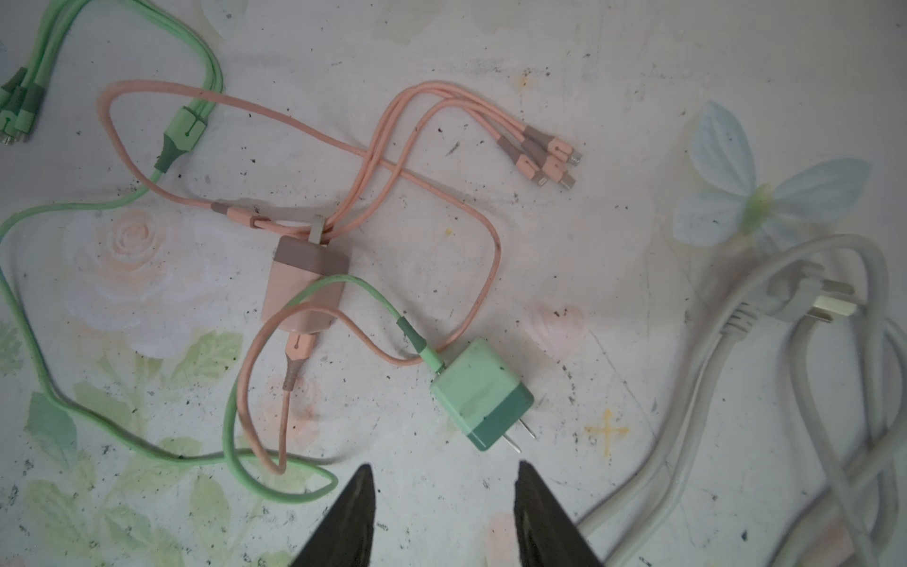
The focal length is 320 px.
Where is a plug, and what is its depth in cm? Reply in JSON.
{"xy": [480, 392], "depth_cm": 17.1}
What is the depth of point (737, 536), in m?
0.186
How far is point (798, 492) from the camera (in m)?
0.185
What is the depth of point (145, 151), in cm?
21.4
